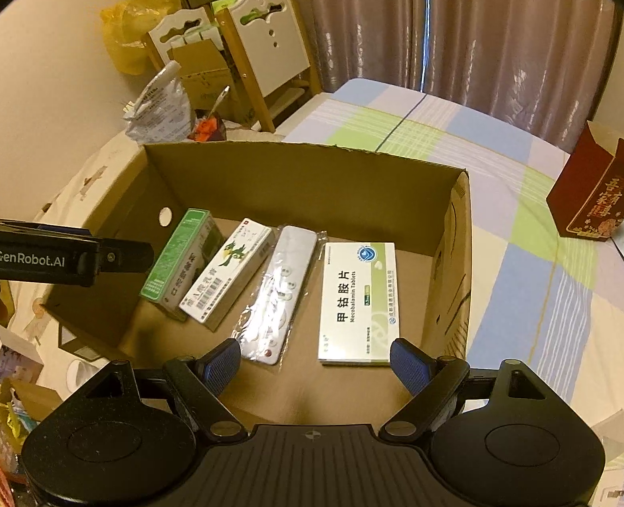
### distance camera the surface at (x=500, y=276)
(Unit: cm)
28.4 cm

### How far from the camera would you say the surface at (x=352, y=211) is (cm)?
29.0 cm

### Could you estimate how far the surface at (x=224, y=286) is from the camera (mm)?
292 mm

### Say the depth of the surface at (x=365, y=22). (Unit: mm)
1088 mm

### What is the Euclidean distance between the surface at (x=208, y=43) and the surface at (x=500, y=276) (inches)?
40.4 in

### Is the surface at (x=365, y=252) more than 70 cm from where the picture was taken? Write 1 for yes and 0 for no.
0

